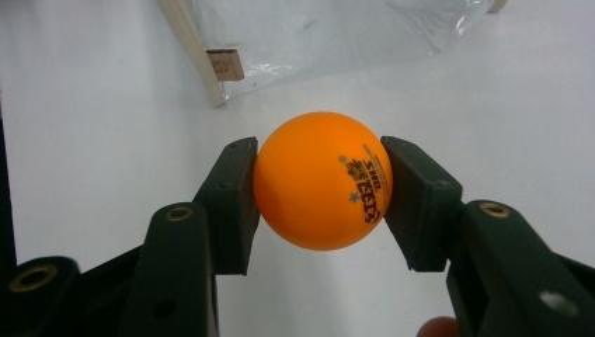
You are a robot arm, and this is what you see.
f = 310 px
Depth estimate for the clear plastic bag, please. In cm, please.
23.2
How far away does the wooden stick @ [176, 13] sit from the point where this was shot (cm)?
13.7
